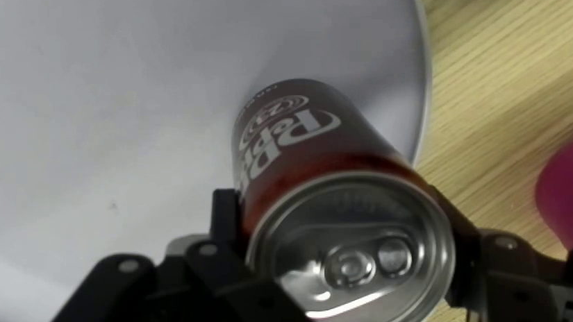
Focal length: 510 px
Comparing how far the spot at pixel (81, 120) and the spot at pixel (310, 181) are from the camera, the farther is the spot at pixel (81, 120).
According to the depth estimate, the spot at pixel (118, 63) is 206 mm from the camera.
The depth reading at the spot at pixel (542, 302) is 97 mm.
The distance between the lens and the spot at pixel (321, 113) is 179 mm.
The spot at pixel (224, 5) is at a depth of 202 mm.
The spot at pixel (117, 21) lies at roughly 199 mm from the camera.
